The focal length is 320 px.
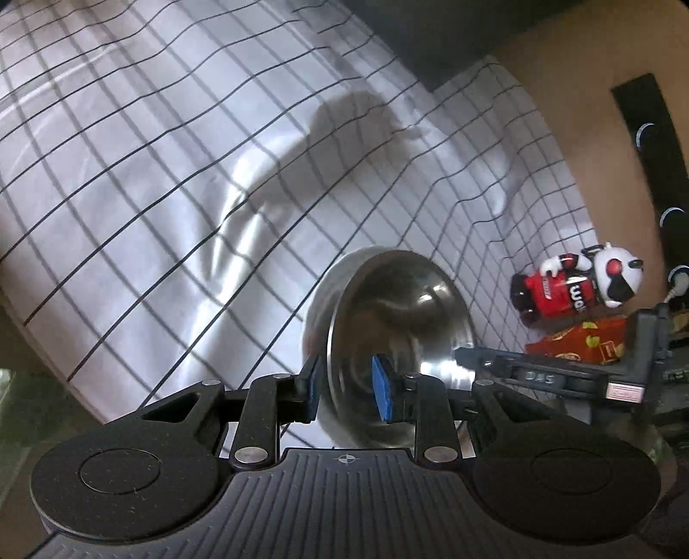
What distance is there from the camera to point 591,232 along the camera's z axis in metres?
0.450

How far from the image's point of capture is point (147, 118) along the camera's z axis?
0.671 feet

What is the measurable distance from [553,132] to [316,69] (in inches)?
14.72

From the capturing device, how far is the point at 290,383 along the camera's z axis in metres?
0.103

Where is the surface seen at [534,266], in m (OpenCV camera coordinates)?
(0.352, -0.034, 0.528)

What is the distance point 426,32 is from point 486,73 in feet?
0.499

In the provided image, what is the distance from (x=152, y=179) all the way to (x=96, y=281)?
87 mm

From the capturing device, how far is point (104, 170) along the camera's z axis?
0.179 m

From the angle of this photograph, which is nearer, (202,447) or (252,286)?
(202,447)

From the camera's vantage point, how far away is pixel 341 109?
290 millimetres

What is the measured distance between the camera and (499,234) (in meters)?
0.475

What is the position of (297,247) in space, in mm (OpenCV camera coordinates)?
(-42, -32, 271)

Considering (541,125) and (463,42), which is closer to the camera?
(463,42)

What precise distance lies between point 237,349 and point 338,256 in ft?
0.421

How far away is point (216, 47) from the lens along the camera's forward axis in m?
0.224

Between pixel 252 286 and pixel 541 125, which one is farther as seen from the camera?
pixel 541 125

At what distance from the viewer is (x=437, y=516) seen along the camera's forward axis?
42 mm

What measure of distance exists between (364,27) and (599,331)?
59.1 cm

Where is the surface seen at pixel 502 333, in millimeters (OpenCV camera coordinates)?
(246, 77, 462)

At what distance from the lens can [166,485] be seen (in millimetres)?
45

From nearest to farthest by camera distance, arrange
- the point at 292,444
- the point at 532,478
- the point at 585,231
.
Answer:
the point at 532,478, the point at 292,444, the point at 585,231

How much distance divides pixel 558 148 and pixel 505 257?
0.704ft

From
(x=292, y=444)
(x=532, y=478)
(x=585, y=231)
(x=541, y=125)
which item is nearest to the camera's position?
(x=532, y=478)
